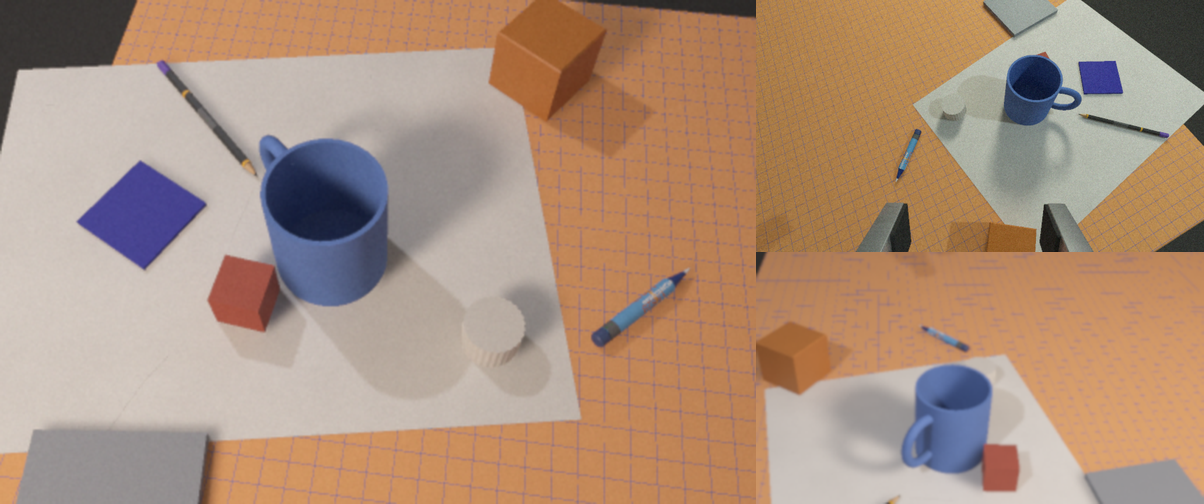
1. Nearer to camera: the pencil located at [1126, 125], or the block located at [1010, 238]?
The block, it seems.
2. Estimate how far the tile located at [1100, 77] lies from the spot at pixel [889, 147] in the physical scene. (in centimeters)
That's roughly 37.4 cm.
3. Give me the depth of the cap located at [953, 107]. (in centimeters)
Around 39.1 cm.
